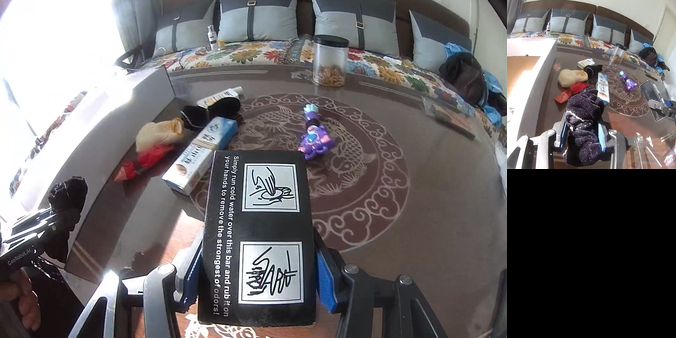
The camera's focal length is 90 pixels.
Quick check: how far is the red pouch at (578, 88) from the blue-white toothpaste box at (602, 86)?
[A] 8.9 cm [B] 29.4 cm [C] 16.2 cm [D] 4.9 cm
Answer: A
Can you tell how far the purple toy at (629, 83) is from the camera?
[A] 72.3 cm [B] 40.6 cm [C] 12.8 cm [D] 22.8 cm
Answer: B
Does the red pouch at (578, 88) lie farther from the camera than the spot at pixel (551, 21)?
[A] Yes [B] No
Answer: B
